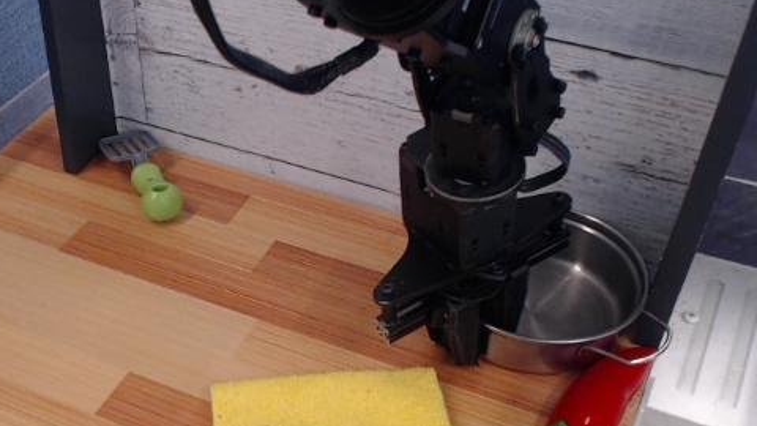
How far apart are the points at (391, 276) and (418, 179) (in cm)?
4.4
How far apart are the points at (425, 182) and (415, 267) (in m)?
0.039
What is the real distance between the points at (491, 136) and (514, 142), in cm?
1.7
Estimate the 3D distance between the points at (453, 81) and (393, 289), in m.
0.091
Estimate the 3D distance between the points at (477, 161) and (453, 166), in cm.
1.2
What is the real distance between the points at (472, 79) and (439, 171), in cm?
3.8
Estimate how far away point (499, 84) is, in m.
0.368
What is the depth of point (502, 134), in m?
0.363
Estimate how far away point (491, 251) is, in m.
0.414
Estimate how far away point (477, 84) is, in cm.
37.0
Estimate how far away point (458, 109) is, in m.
0.363
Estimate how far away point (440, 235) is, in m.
0.418
